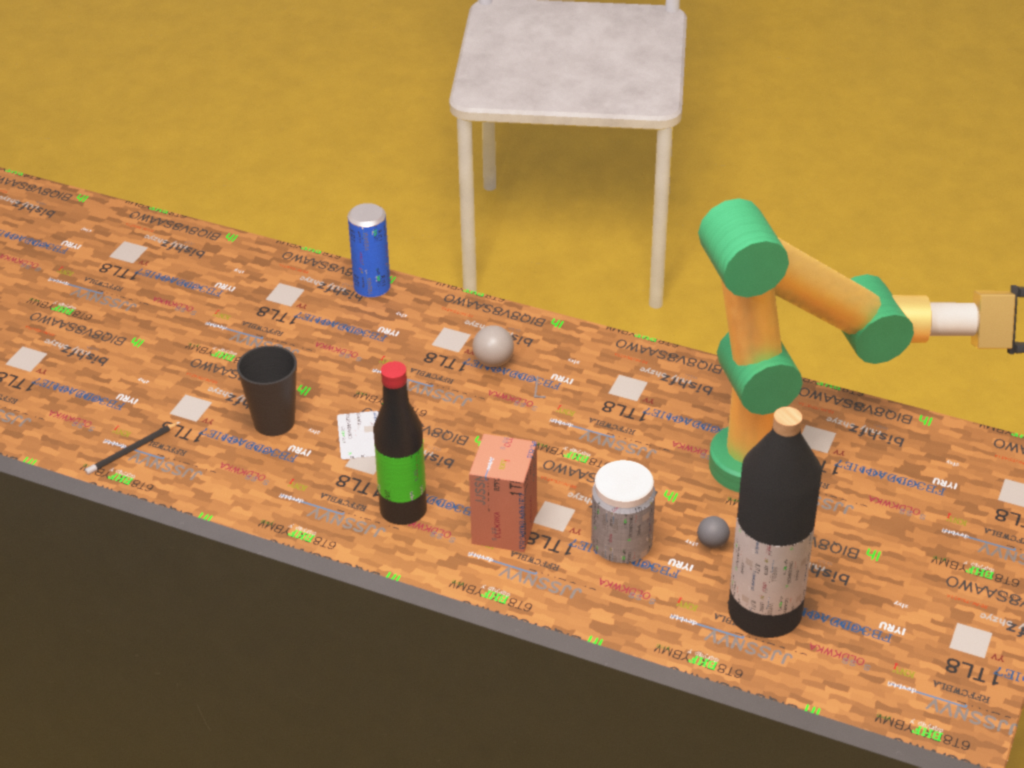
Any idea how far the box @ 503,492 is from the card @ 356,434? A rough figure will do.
0.3 m
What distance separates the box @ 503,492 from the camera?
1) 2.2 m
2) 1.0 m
1) 2.2 m
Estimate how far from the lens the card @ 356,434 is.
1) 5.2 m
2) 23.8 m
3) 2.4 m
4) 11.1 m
3) 2.4 m
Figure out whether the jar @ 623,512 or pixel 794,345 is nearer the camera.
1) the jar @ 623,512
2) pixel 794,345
1) the jar @ 623,512
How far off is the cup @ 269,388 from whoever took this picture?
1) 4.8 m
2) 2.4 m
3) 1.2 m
2) 2.4 m
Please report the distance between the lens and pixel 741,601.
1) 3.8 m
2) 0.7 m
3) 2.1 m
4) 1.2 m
3) 2.1 m
